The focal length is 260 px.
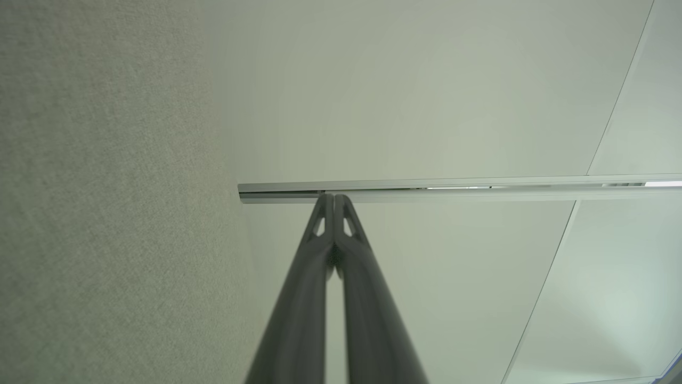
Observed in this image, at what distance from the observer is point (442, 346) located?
3.585 ft

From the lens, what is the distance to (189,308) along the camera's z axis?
0.259m

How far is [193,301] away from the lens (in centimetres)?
26.6

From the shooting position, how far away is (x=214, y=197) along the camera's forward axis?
0.333 m

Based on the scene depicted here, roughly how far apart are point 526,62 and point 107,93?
80.8cm

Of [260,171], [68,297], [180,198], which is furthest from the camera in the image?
[260,171]

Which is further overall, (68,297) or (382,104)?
(382,104)

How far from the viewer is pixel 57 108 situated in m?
0.141

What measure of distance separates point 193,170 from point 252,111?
0.417 metres

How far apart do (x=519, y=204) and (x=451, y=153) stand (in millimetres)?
306

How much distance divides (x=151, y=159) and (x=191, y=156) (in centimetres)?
6.4

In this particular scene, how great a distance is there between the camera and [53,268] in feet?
0.442

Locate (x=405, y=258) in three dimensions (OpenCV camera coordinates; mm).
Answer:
(221, 272, 898)

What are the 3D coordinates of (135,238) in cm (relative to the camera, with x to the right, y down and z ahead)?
(-15.8, 4.5, 19.5)

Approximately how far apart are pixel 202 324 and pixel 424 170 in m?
0.645

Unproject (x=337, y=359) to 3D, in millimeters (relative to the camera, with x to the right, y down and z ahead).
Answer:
(-17, 733, 1045)

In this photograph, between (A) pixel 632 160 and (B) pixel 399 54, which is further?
(A) pixel 632 160

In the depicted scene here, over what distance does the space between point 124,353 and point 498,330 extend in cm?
128.6

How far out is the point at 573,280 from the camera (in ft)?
3.071

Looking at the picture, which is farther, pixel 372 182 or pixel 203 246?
pixel 372 182

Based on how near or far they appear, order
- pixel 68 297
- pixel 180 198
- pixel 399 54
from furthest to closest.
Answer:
pixel 399 54
pixel 180 198
pixel 68 297

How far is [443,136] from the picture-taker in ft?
2.334

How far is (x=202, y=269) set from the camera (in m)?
0.287
